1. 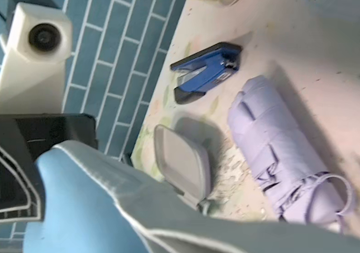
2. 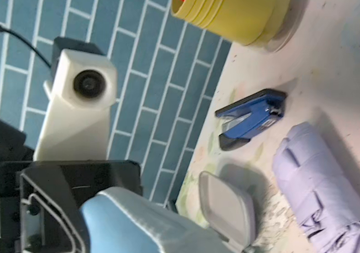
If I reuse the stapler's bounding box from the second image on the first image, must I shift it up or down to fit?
up
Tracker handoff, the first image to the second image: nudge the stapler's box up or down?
down
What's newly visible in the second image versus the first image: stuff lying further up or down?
up
